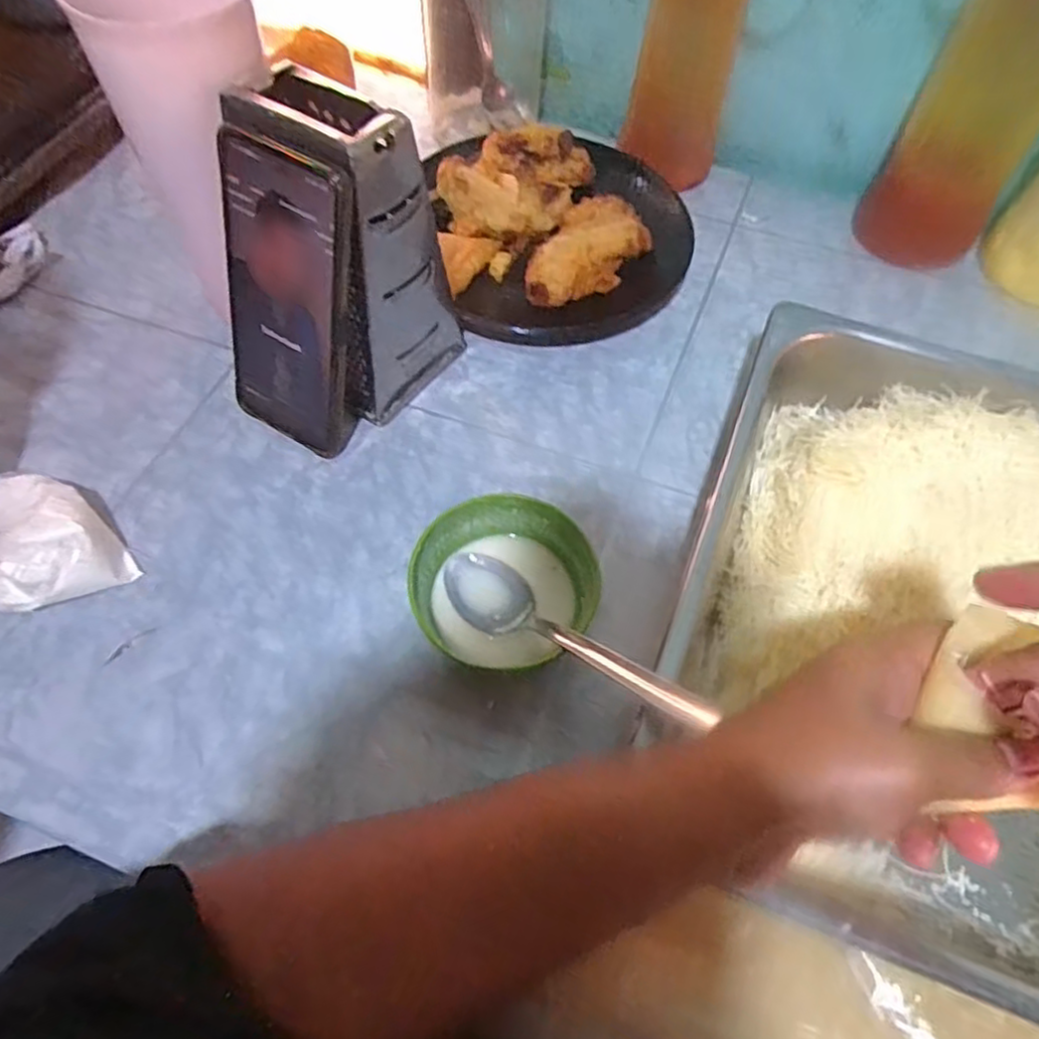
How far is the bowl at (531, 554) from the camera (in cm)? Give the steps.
Edges: (406, 582), (602, 582)
Real size across the view ≈ 10.2 cm
Size in pixels = 602 - 406 = 196 px
Focal length ≈ 700 px
Distance = focal length * real size / size in pixels = 700 * 10.2 / 196 = 36.4 cm
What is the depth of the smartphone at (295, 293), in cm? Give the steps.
Edges: (281, 144), (301, 444)
Real size across the view ≈ 16.7 cm
Size in pixels = sqrt((301 - 281)^2 + (444 - 144)^2) = 301 px
Distance = focal length * real size / size in pixels = 700 * 16.7 / 301 = 38.8 cm
